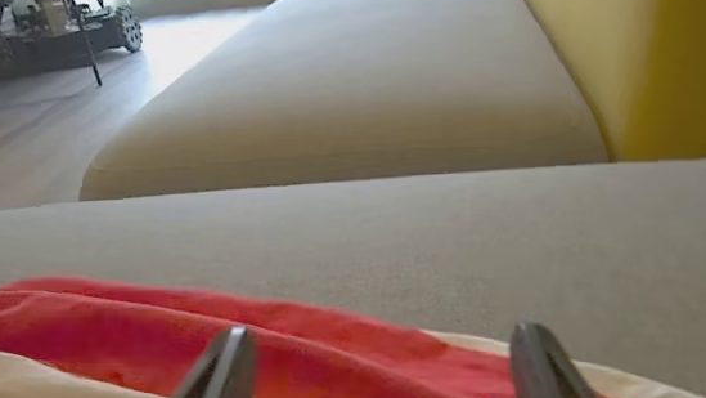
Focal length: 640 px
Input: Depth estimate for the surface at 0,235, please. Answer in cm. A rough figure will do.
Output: 44 cm
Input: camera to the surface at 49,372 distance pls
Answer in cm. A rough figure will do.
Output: 20 cm
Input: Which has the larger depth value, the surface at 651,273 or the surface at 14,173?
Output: The surface at 14,173
